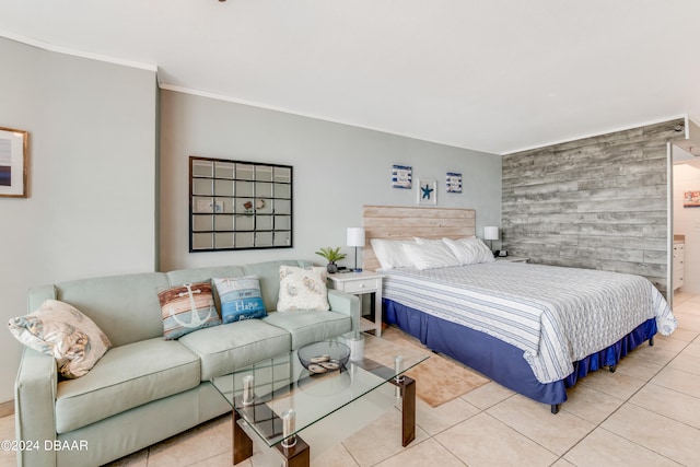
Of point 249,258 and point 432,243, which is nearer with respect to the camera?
point 249,258

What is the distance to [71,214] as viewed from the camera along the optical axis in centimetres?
228

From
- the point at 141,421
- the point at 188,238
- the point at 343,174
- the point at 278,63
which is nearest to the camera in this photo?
the point at 141,421

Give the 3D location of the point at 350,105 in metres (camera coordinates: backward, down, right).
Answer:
(-3.28, -1.31, 0.01)

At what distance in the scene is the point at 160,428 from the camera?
1740 millimetres

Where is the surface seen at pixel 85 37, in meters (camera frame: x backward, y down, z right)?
(-2.13, -1.30, -1.76)

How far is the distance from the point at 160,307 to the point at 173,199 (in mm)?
1007

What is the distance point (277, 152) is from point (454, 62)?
6.06 feet

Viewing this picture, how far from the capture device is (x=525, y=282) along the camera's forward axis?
2.95 m

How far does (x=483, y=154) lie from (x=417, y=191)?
1.64 meters

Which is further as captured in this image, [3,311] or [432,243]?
[432,243]

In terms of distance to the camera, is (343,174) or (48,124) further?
(343,174)

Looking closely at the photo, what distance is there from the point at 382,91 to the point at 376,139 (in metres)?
1.11

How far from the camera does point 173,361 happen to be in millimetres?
1788

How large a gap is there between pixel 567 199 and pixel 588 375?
2786 mm

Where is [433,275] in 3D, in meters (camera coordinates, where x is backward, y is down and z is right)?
(-3.42, 0.44, 0.89)

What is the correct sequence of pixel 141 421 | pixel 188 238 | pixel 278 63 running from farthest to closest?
pixel 188 238 > pixel 278 63 > pixel 141 421

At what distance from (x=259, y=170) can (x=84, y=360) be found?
6.75 feet

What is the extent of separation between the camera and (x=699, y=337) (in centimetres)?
342

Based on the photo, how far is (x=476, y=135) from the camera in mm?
4332

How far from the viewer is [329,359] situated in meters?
1.97

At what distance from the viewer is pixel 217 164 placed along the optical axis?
2990 mm

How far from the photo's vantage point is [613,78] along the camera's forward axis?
2.64m
